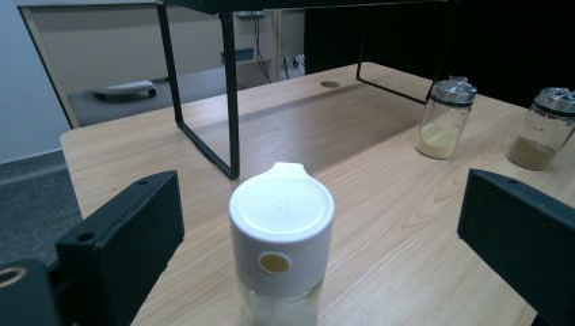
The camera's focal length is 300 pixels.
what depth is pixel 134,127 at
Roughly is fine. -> 0.50 meters
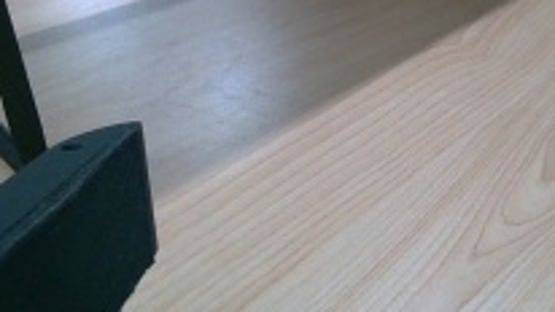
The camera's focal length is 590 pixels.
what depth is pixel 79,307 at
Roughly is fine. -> 0.08 meters
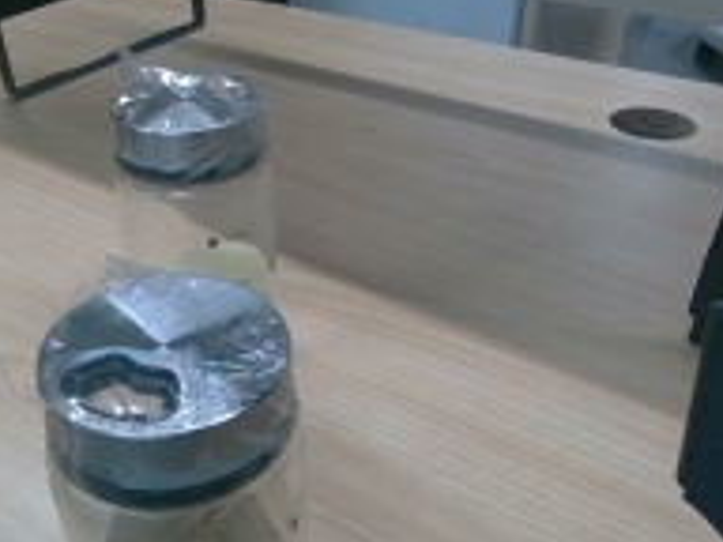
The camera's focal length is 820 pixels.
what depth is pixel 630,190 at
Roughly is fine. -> 0.50 meters
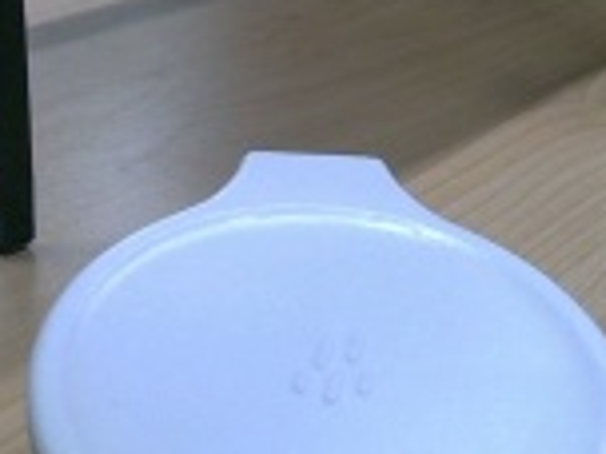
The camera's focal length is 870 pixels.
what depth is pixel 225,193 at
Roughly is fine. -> 0.11 meters
